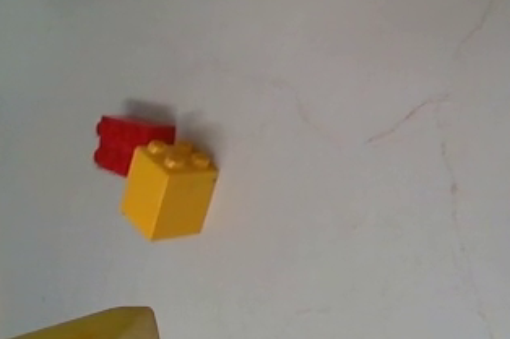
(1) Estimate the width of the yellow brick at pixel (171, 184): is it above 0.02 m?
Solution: Yes.
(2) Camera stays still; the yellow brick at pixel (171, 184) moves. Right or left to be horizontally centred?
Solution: Right.
